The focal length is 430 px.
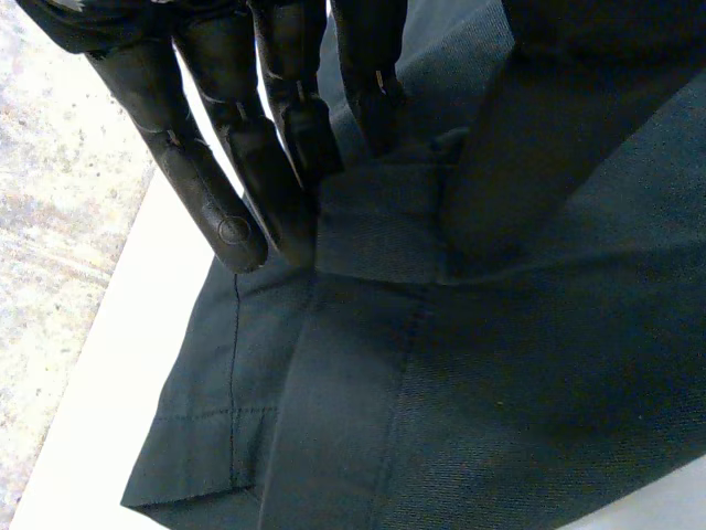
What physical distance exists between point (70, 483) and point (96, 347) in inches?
5.12

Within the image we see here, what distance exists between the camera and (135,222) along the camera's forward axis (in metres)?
0.516

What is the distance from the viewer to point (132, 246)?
48.7 cm

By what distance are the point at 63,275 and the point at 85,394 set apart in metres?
0.135

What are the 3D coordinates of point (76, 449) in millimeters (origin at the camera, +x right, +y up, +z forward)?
(-241, -158, 373)

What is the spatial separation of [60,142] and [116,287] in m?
0.172

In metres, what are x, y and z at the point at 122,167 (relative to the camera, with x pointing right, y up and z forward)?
(-0.279, 0.122, 0.519)

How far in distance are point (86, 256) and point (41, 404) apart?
0.158 m

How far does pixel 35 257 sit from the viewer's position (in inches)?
17.45

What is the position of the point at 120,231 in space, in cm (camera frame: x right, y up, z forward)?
(-27.5, 4.4, 50.7)

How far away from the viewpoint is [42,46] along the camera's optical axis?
473 mm

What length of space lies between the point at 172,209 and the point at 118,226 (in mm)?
106

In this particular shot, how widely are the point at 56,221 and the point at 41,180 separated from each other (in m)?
0.045

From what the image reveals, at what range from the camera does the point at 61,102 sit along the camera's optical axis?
18.87 inches

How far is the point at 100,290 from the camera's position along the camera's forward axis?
48.4 cm

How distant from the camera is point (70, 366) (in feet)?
1.484

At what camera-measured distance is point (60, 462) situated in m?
0.385

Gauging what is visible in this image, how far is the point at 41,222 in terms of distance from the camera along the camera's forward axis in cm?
45.1
